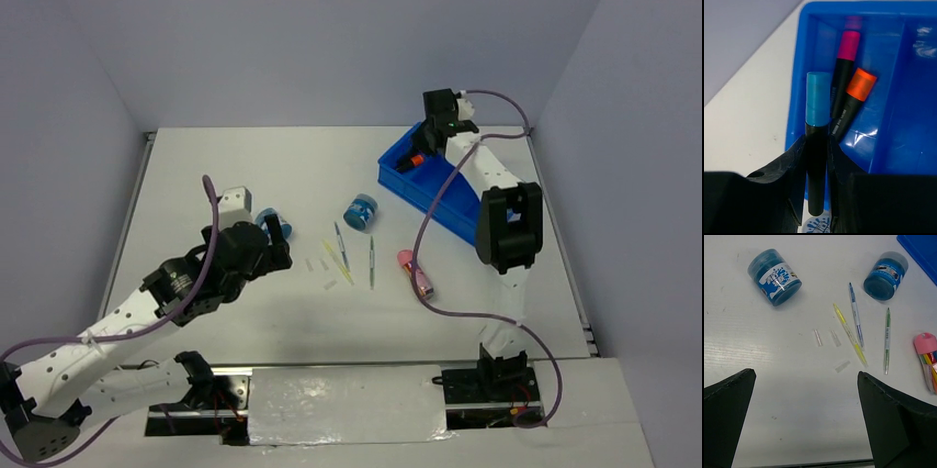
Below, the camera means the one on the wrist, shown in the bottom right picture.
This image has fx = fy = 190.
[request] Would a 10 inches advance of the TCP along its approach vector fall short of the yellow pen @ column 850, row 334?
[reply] nope
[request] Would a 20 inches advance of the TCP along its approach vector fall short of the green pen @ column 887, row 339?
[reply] nope
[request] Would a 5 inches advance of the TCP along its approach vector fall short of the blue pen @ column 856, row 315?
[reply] yep
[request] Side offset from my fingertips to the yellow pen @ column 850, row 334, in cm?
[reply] 8.0 centimetres to the right
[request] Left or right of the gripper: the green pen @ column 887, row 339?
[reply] right
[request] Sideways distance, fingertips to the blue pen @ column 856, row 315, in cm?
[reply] 9.3 centimetres to the right
